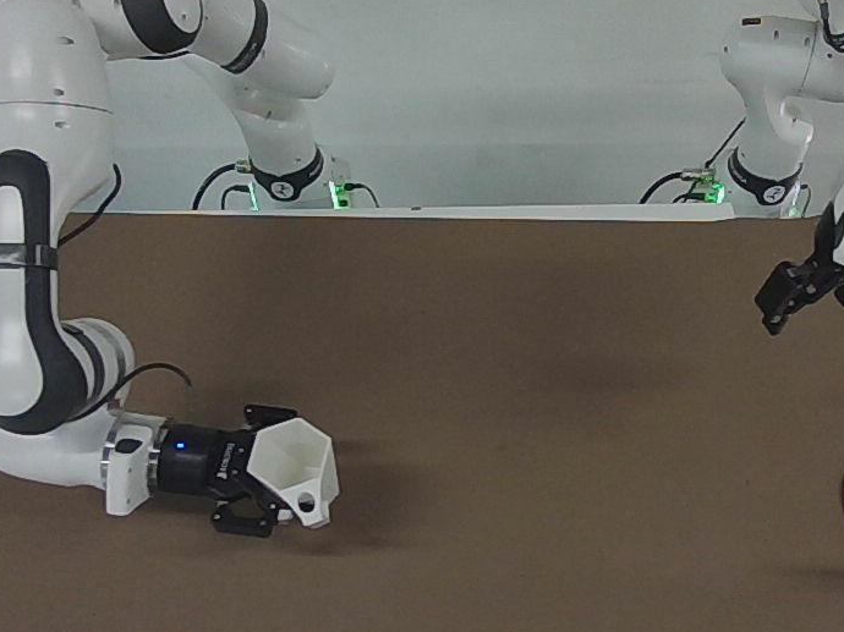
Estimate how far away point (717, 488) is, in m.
0.967
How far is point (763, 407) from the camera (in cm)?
103.8
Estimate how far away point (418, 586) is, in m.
0.882
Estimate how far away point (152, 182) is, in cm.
194.2
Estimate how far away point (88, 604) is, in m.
0.863
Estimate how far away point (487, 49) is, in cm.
167.0
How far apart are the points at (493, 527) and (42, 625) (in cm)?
52.0
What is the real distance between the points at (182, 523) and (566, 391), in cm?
51.9
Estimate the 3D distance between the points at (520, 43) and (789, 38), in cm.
72.4
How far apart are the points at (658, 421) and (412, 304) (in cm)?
40.4
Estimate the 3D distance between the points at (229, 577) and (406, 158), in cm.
129.1
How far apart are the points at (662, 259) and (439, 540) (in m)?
0.578
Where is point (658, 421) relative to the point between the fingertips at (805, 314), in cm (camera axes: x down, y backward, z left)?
12.9, -24.7, 10.5
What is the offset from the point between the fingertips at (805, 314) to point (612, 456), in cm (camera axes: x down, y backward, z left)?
17.3, -21.3, 17.3
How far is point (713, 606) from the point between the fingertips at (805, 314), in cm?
35.6
